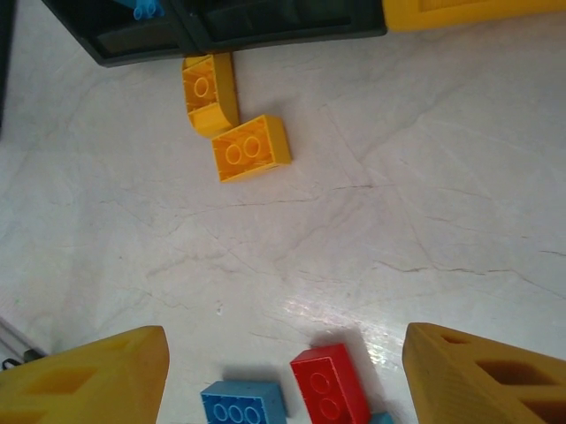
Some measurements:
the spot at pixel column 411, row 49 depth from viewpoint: 0.185 m
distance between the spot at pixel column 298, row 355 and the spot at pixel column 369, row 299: 0.061 m
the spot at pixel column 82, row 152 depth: 0.374 m
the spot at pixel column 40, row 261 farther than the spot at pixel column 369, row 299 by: 0.243 m
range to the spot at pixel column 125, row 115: 0.326 m
